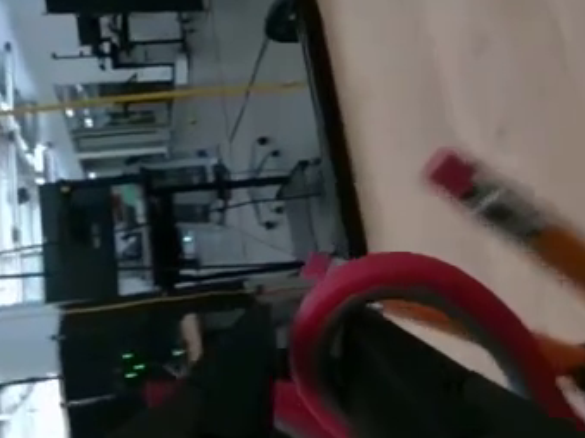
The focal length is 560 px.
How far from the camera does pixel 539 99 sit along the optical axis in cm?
27.1

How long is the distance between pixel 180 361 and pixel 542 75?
2.669m

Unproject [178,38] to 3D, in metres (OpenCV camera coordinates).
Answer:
(-0.958, -1.508, 4.624)

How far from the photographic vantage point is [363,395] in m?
0.088

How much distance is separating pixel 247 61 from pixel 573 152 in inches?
156.50

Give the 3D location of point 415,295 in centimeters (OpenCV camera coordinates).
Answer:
(2.0, 1.3, 9.6)

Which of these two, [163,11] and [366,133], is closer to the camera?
[366,133]

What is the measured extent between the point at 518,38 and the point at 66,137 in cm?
466.9

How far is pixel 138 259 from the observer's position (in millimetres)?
2686

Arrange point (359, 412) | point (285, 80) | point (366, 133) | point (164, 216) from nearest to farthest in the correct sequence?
point (359, 412) < point (366, 133) < point (164, 216) < point (285, 80)

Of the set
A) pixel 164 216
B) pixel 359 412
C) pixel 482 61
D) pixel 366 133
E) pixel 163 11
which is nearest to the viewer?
pixel 359 412

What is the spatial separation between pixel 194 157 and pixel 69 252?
2.226 m

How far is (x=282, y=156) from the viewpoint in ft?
11.656

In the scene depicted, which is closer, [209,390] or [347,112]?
[209,390]

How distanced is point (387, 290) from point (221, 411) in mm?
41

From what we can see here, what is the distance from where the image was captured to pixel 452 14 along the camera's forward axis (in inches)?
13.13

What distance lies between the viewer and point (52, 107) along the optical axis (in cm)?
438.0

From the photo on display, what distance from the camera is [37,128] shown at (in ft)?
14.432

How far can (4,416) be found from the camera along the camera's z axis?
3712 millimetres

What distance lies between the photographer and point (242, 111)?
14.038ft

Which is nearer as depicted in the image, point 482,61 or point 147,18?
point 482,61

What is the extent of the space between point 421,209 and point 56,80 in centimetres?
463.0

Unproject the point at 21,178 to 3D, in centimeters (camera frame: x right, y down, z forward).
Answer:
(-216.5, -32.4, 430.1)
